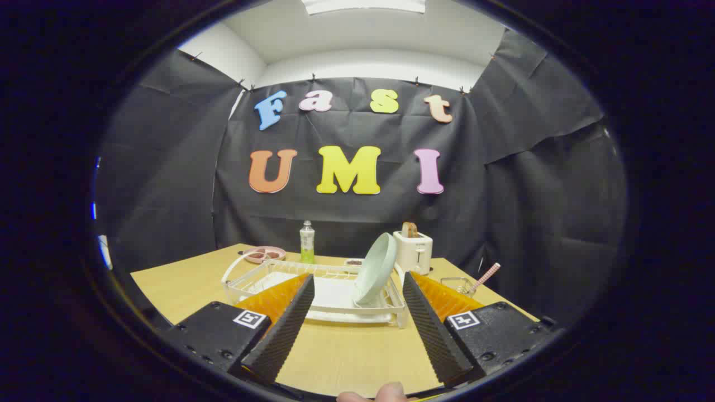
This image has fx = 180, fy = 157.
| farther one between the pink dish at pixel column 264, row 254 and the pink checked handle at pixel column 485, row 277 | The pink dish. |
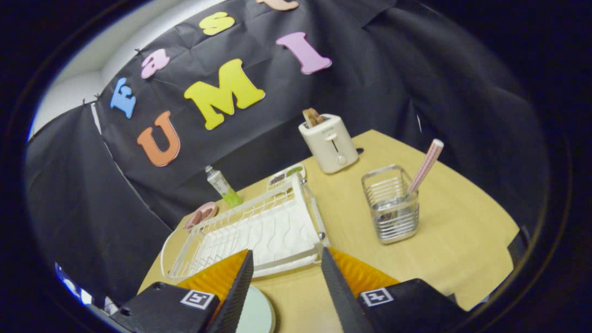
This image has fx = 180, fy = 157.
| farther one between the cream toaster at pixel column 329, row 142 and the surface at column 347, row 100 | The surface at column 347, row 100. |
